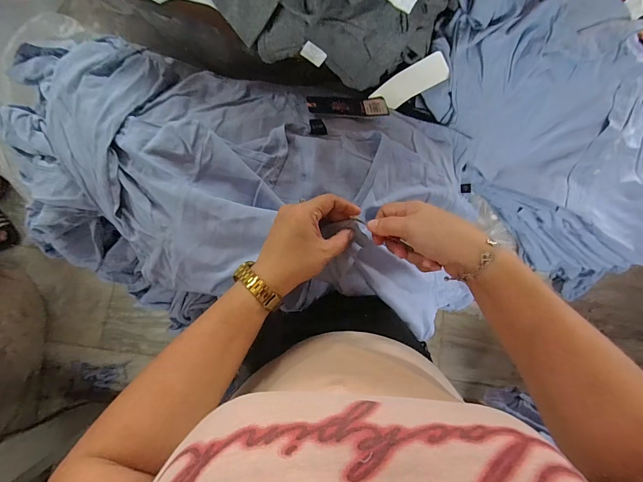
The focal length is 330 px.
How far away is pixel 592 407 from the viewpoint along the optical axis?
0.785ft

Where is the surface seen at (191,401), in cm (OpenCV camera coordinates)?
(-10.4, 12.9, 26.7)

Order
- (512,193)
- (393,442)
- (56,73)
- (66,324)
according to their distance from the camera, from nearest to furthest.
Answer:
(393,442)
(56,73)
(512,193)
(66,324)

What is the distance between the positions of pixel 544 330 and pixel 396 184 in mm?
268

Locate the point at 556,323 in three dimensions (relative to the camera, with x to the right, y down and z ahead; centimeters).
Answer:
(18.3, 6.4, 26.1)

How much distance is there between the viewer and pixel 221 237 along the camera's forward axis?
394 mm

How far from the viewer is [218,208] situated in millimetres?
388

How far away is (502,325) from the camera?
28.8 cm

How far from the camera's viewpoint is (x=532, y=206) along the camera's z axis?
0.619 m

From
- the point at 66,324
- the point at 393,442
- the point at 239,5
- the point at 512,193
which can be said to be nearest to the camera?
the point at 393,442

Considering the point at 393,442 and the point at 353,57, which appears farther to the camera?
the point at 353,57

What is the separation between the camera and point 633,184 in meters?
0.678

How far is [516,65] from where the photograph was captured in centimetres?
50.1

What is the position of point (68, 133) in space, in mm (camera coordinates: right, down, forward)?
(-317, -134, 418)

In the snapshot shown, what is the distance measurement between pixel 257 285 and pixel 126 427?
5.76 inches

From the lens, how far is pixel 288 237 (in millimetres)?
316

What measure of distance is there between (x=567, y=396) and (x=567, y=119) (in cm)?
52.1

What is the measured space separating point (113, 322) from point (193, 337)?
110.0 cm

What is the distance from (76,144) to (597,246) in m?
0.955

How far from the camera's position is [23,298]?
1172 millimetres

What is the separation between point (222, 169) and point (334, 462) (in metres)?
0.339

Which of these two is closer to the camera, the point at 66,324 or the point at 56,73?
the point at 56,73
